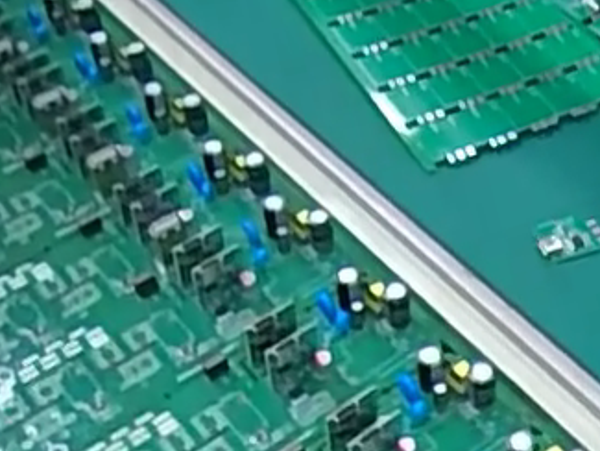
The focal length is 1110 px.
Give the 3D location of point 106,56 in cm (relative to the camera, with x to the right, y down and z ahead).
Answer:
(-9.1, -8.1, 55.2)

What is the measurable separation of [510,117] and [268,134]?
0.358 ft

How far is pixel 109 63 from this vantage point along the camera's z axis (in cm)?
55.4

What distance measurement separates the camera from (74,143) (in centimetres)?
50.0

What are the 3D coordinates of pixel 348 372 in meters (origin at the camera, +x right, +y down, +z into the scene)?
(0.019, 0.055, 0.421)

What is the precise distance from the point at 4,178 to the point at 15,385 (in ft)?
0.387

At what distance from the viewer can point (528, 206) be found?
453mm

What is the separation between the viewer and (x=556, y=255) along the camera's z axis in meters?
0.431

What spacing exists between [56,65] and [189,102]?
66mm

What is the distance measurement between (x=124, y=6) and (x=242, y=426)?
0.925 ft

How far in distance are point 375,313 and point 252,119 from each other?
0.138 meters

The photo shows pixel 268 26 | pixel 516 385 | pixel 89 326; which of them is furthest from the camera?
pixel 268 26

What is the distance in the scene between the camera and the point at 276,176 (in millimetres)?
487

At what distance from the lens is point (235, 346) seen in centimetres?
43.0

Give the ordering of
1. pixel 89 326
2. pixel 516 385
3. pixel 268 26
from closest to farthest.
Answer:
pixel 516 385, pixel 89 326, pixel 268 26

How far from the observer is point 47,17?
1.938 feet

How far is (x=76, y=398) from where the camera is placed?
42.5 centimetres

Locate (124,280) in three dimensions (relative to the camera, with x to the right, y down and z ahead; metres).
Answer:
(-0.068, 0.021, 0.462)

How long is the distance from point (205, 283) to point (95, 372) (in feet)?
0.169

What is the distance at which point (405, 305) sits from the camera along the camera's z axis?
42.7cm

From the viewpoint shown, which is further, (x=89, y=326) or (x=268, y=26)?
(x=268, y=26)
